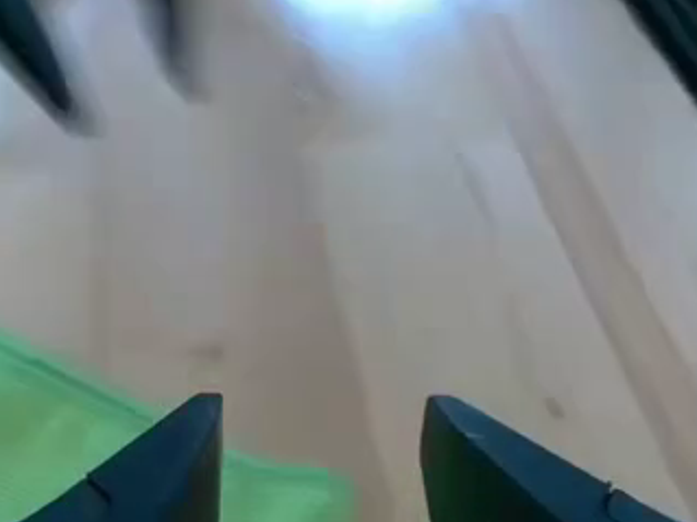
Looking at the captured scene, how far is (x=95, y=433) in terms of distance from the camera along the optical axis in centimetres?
23.2

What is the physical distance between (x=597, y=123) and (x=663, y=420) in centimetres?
14.8

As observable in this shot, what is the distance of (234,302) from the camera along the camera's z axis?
27.0 centimetres

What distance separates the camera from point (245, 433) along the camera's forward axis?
238 mm

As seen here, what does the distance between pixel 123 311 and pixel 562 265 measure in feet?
0.568

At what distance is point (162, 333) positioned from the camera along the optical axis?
0.259 meters

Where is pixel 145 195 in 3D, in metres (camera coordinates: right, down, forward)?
(-0.088, -0.028, 0.299)

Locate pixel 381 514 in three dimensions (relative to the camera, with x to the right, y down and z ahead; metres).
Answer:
(0.010, 0.082, 0.225)

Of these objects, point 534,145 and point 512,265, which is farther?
point 534,145

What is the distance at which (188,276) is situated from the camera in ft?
0.903

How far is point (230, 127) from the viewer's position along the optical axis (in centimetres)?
32.6

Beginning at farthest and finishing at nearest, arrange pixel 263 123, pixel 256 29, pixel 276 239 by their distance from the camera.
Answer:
pixel 256 29
pixel 263 123
pixel 276 239

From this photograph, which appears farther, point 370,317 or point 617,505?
point 370,317

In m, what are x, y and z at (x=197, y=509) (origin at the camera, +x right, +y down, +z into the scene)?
(-0.017, 0.029, 0.079)

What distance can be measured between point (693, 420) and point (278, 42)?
0.829 feet

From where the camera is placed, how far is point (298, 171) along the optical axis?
12.31 inches

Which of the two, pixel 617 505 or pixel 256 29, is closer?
pixel 617 505

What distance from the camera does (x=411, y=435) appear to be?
242 mm

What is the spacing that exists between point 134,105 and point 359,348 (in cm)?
16.5

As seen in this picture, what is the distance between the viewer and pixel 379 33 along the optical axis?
37.4 cm

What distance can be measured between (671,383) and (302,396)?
13.2 cm

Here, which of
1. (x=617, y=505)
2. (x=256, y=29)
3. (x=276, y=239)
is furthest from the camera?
(x=256, y=29)

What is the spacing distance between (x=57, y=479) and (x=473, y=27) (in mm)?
297
